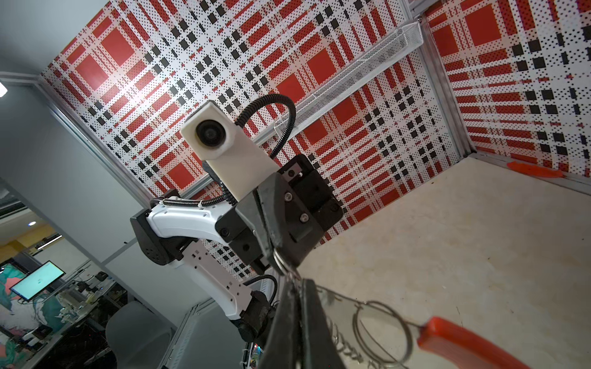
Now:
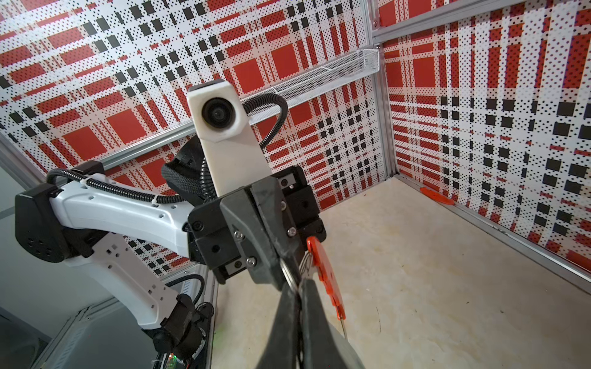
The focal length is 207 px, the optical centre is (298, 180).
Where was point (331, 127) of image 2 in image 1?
[379, 118]
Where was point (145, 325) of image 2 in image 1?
[230, 316]
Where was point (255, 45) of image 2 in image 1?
[292, 61]
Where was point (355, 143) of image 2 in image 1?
[411, 128]
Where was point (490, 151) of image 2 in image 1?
out of view
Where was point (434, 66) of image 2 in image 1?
[494, 13]
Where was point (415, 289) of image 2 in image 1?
[509, 285]
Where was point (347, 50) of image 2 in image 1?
[384, 34]
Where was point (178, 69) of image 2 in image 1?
[234, 101]
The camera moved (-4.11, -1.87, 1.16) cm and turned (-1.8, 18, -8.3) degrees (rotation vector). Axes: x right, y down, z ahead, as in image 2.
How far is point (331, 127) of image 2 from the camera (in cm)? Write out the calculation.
Same point in image 1: (379, 118)
Lens distortion: small
Corrected for the turn = (379, 118) rotated by (1.8, -18, 8.3) degrees = (319, 123)
Parallax in x = 319 − 331 = -12 px
Pixels from centre = 319 − 298 = 21 px
Depth = (focal length × move right − pixels from centre × move ahead) ÷ parallax = (207 × (-4.11) − 21 × 1.16) ÷ (-12) = (-850.77 − 24.36) ÷ (-12) = -875.13 ÷ (-12) = 72.9 cm
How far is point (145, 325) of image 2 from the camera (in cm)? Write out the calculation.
Same point in image 1: (230, 316)
Lens distortion: small, but non-square pixels can throw off triangulation
Estimated depth ≈ 39.8 cm
